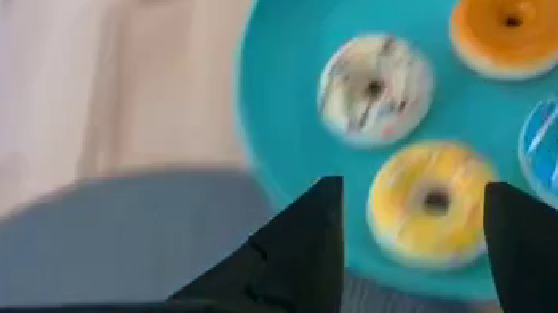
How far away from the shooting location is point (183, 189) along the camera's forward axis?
25.2 cm

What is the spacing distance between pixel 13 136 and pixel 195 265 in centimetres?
13.5

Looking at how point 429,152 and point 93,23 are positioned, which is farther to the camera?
point 93,23

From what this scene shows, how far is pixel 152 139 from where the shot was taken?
0.269 m

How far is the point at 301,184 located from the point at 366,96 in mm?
46

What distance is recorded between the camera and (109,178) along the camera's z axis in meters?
0.269

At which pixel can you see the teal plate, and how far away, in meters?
[277,10], 0.247 meters

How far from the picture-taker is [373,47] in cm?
21.4

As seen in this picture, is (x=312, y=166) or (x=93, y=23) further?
(x=93, y=23)

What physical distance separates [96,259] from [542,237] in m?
0.220

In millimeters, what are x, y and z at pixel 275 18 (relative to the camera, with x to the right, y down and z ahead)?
(-1, -66, 246)

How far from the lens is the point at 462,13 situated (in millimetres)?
211

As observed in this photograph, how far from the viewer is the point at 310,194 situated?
0.097m

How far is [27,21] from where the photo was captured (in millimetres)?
331

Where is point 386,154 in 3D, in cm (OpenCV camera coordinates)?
(4.5, -0.1, 21.3)

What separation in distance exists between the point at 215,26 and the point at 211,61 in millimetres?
21

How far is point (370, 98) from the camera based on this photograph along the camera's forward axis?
20.9cm

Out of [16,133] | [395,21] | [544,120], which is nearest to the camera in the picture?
[544,120]
